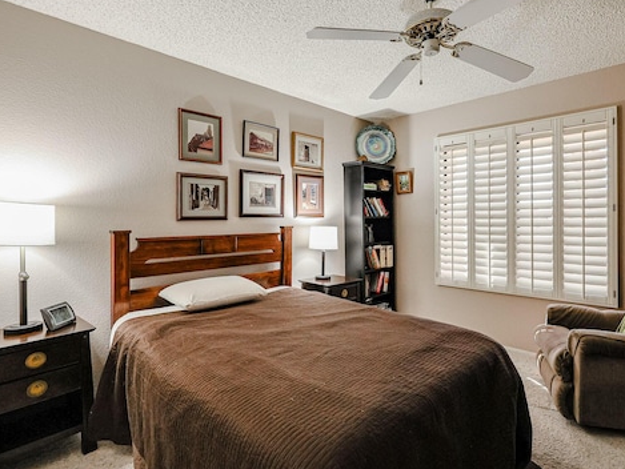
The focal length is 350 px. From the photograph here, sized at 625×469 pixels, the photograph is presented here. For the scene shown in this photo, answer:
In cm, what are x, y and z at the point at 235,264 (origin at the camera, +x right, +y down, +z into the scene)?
(-66, 26, 325)

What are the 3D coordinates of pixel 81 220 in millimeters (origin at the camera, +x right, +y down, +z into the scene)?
(-1528, -102, 2584)

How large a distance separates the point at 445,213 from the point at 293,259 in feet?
5.82

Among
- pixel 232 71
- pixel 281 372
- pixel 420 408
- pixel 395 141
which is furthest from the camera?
pixel 395 141

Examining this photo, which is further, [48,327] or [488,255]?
[488,255]

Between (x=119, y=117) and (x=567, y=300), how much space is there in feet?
13.1

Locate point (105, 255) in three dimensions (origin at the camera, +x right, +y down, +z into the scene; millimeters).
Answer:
(-1426, 138, 2685)

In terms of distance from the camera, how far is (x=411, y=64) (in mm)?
2021

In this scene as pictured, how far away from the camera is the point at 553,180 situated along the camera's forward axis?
118 inches

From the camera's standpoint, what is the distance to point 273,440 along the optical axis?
3.57 ft

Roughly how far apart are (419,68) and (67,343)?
3.10m

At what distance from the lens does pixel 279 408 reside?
122 cm

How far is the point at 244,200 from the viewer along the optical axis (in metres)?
3.34

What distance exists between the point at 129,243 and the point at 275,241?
4.00 feet

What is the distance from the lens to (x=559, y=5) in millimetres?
1910

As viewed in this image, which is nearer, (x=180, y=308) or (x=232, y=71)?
(x=180, y=308)

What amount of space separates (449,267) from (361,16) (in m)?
2.71

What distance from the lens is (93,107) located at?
261 cm

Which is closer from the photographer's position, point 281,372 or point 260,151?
point 281,372

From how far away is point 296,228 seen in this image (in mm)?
3793

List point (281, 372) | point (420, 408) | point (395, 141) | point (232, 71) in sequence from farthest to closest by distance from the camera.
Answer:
1. point (395, 141)
2. point (232, 71)
3. point (281, 372)
4. point (420, 408)

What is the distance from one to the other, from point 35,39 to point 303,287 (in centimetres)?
270

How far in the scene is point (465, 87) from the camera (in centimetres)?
320
